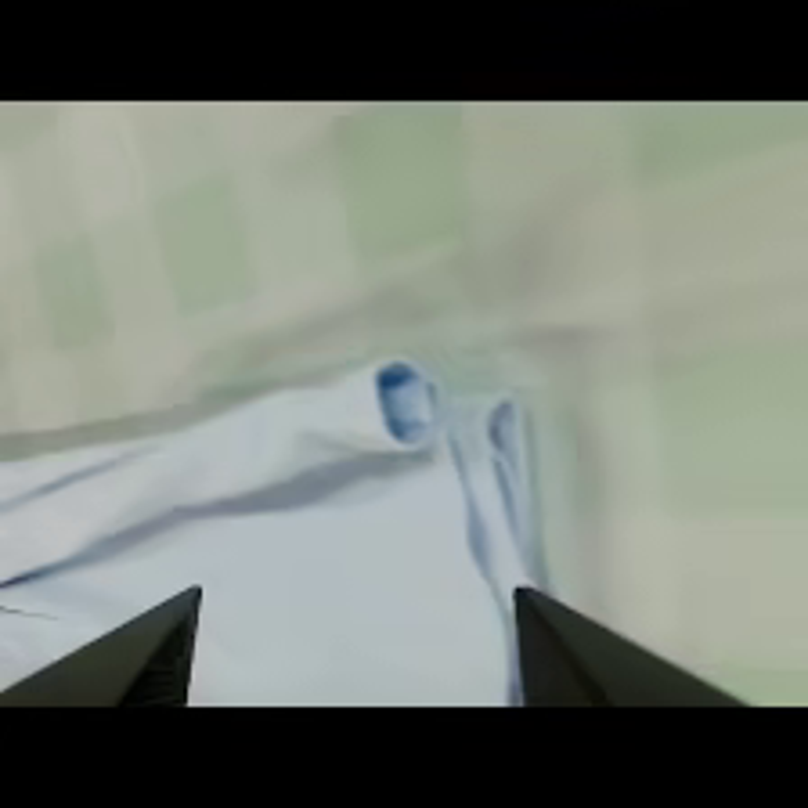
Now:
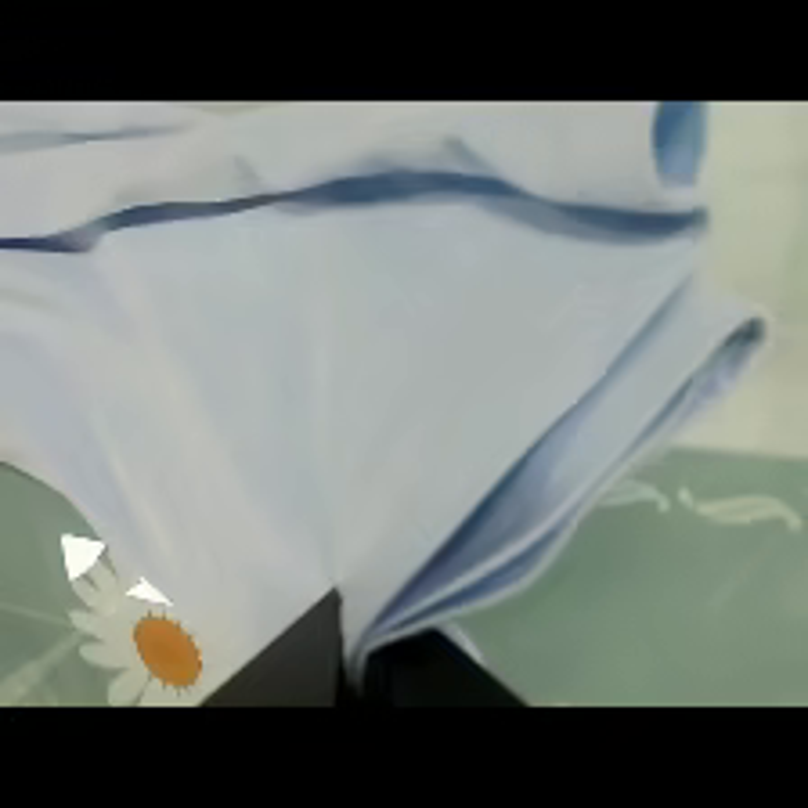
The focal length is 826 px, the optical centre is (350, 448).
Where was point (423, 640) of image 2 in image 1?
on the gripper
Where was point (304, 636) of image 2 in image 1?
on the gripper
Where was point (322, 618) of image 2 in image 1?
on the gripper
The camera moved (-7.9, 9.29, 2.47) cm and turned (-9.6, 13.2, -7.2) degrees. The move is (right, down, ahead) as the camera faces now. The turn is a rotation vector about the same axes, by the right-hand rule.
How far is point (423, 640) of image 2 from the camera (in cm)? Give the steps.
Match in image 1: it moves with the camera, so can't triangulate
Depth ≈ 16.0 cm
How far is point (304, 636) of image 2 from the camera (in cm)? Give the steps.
Match in image 1: it moves with the camera, so can't triangulate
Depth ≈ 16.0 cm
